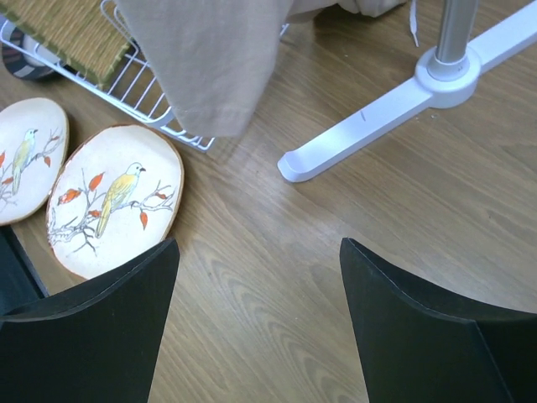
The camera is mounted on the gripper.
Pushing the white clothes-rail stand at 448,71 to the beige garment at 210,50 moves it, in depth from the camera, closer
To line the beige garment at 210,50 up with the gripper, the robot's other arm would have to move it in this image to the right.
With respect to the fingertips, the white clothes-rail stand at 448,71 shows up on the right side of the frame.
